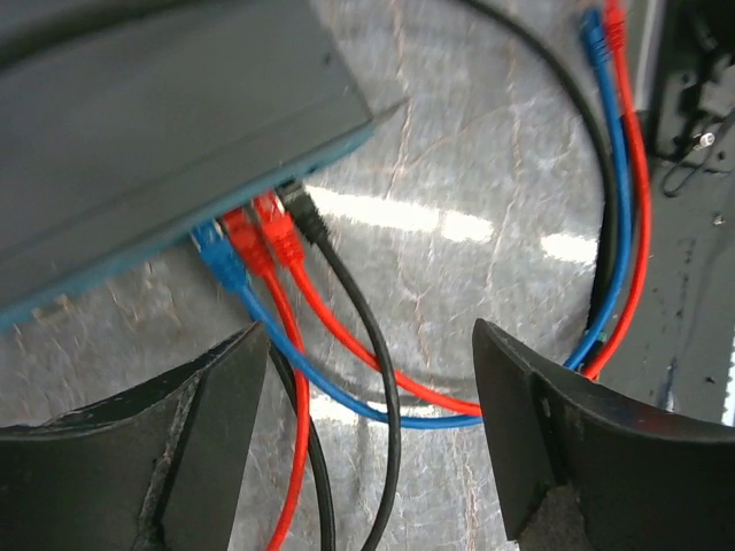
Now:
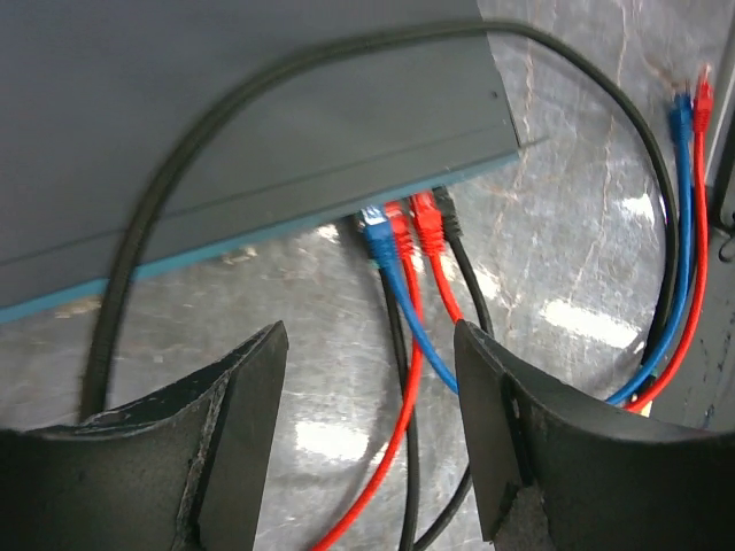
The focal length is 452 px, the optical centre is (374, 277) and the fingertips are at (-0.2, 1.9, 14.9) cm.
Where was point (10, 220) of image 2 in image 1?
out of view
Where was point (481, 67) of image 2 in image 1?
[298, 27]
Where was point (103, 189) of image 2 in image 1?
out of view
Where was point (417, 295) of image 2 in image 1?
[288, 314]
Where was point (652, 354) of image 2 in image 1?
[598, 315]
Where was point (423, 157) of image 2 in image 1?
[245, 156]
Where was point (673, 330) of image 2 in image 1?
[619, 284]
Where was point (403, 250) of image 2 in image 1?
[262, 266]
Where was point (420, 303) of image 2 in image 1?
[293, 322]
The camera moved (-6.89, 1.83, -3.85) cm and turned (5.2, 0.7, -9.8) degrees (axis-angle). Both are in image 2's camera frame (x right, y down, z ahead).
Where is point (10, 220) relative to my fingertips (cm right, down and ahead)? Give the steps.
Same point in image 1: out of view, so can't triangulate
Estimated depth: about 16.8 cm
Right of the camera: about -13.7 cm
Down from the camera: about -2.1 cm
From the fingertips = (right, down, depth) - fingertips = (-13.7, -2.1, 16.8) - (-0.2, 1.9, 14.9) = (-13.5, -4.0, 1.9) cm
Would closing now pinch that exact spot? no
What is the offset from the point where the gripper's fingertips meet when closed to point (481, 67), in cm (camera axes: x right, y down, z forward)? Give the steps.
Same point in image 1: (298, 27)
Lens distortion: small
Without the rotation = (298, 27) rotated by (-5.2, -0.7, 9.8) degrees = (334, 69)
Disparity in x = 334 - 481 = -147 px
Pixels from centre = 334 - 374 = -40 px
Depth = (focal length * move right - pixels from centre * move ahead) / disparity = (452 * (-6.89) - (-40) * (-3.85)) / (-147) = (-3114.28 - 154) / (-147) = -3268.28 / (-147) = 22.2 cm
Right of the camera: about 5.3 cm
Down from the camera: about -10.5 cm
From the fingertips = (right, down, depth) - fingertips = (5.3, -10.5, 22.2) - (-0.2, 1.9, 14.9) = (5.5, -12.4, 7.3) cm
Would closing now pinch that exact spot? no
